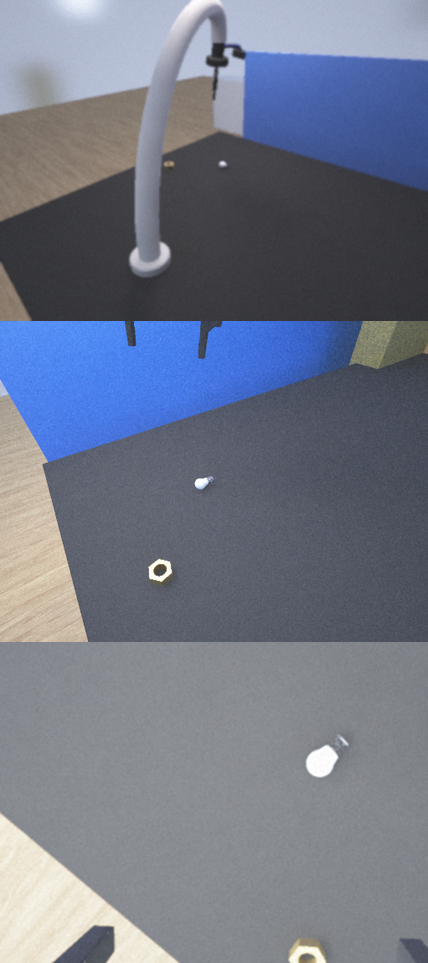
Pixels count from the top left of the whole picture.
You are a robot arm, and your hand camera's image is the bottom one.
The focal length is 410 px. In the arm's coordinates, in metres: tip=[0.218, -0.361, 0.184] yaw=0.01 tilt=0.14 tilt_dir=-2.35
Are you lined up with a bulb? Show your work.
Bulb: at (325, 757)
Where the gripper would land: (291, 787)
Offset right in the picture ~ 0.029 m
Offset up in the picture ~ 0.033 m
Picture right, in the arm's axes = (cos(yaw), sin(yaw)) = (cos(0.01), sin(0.01)) = (1.000, 0.010)
Picture up, in the arm's axes = (-sin(yaw), cos(yaw)) = (-0.010, 1.000)
Move = offset right * picture right + offset up * picture up = 0.029 * (1.000, 0.010) + 0.033 * (-0.010, 1.000) = (0.029, 0.033) m
Target = tip + move = (0.218, -0.361) + (0.029, 0.033) = (0.247, -0.328) m
Length of the move = sqrt(0.029**2 + 0.033**2) = 0.044 m
Lined up (within 0.02 m)? 0.044 >= 0.02, so no
